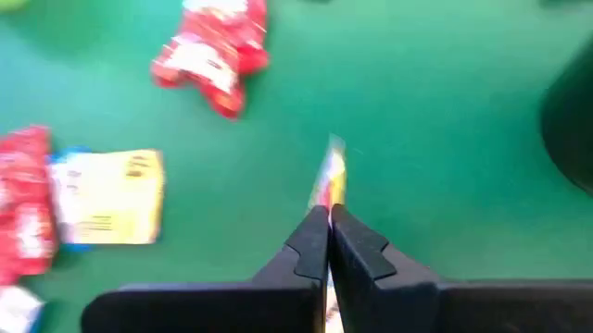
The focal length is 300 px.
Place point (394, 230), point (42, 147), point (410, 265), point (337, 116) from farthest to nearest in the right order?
point (42, 147) → point (337, 116) → point (394, 230) → point (410, 265)

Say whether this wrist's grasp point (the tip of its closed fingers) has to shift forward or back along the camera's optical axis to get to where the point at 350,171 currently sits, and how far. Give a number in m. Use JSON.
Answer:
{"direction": "forward", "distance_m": 0.115}

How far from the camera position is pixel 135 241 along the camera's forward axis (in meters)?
0.24

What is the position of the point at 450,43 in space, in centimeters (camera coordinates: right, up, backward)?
(11.3, 9.5, -22.7)

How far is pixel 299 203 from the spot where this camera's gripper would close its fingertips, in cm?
11.9

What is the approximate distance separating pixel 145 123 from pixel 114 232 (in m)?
0.10

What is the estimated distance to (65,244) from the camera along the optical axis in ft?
0.86

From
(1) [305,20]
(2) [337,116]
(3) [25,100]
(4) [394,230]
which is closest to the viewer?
(4) [394,230]

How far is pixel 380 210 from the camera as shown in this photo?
214 millimetres

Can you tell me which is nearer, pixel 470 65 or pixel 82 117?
pixel 470 65

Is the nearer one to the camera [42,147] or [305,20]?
[305,20]

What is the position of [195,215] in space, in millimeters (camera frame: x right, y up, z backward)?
(-86, -39, -243)

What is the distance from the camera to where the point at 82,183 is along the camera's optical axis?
0.26 metres

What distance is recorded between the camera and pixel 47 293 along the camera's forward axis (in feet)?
0.84

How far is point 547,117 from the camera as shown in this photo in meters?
0.20

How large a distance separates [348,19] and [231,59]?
0.10 meters

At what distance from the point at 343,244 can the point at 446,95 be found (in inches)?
7.29

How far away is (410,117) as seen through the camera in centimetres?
22.3

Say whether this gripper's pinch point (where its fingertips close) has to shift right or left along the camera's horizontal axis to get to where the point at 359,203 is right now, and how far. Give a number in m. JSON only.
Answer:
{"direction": "right", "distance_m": 0.031}

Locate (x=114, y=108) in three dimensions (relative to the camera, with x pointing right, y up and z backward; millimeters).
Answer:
(-178, 56, -283)

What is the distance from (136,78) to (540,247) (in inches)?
13.82

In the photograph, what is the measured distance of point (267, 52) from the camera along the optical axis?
0.26 metres

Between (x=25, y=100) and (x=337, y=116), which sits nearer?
(x=337, y=116)

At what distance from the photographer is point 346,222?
88 mm

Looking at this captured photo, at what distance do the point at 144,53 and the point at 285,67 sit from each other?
0.481 feet

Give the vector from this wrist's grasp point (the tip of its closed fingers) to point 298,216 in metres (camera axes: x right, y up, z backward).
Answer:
(-0.013, -0.019, -0.116)

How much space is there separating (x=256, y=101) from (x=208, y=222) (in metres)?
0.11
